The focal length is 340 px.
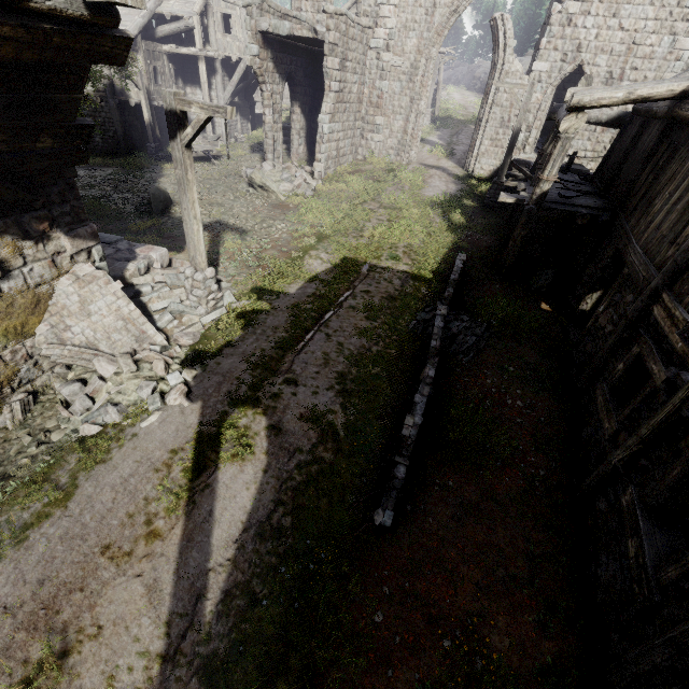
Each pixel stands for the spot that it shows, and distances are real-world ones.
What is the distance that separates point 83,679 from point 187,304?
22.9ft

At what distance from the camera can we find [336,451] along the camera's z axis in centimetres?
622

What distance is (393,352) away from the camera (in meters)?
8.40

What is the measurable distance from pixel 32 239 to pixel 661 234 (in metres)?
11.7

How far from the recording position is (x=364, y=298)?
32.8ft

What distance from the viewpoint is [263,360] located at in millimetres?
7832

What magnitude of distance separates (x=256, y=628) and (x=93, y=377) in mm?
5550

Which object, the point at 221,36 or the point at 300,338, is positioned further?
the point at 221,36

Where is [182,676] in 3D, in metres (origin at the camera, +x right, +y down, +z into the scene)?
(-1.83, 3.75, 3.89)

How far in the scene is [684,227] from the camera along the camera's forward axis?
6062 millimetres

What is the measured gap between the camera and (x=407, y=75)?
1878 centimetres

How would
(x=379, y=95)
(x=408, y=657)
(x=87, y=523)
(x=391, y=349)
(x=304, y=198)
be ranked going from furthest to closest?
(x=379, y=95)
(x=304, y=198)
(x=391, y=349)
(x=87, y=523)
(x=408, y=657)

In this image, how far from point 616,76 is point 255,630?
2419 cm

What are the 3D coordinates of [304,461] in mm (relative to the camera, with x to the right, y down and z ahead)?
(-699, 2021, 5961)

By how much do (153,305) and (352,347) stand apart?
4907 millimetres

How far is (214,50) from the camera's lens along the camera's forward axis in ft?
74.5

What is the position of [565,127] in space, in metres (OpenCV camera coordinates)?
(5.76, -5.65, 8.98)

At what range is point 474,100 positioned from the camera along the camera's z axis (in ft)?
137

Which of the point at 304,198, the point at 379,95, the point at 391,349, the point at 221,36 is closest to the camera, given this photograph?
the point at 391,349

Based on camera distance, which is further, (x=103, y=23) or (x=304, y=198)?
(x=304, y=198)

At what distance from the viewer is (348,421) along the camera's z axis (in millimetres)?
6730

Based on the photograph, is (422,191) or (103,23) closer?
(103,23)

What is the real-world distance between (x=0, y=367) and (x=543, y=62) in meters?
23.5
